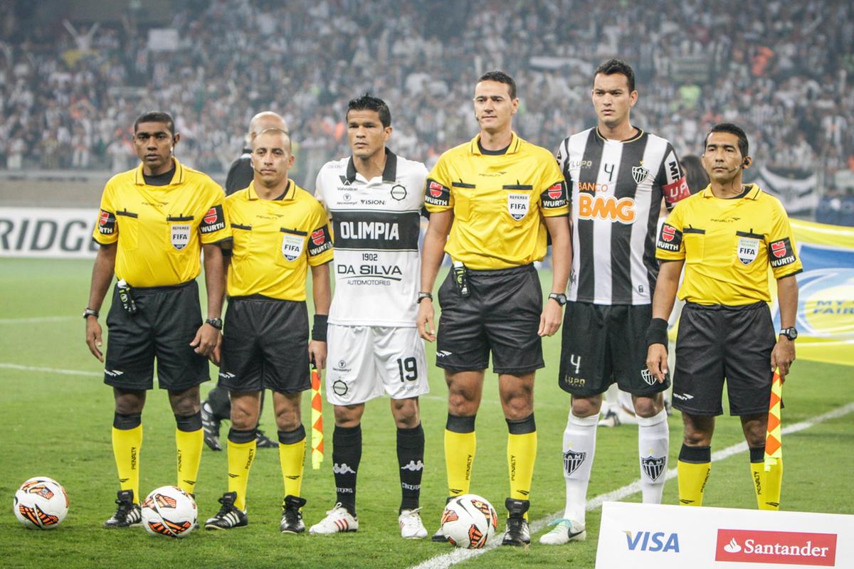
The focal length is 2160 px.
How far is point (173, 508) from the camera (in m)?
10.898
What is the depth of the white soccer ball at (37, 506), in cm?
1112.5
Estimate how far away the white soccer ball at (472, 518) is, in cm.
1064.8
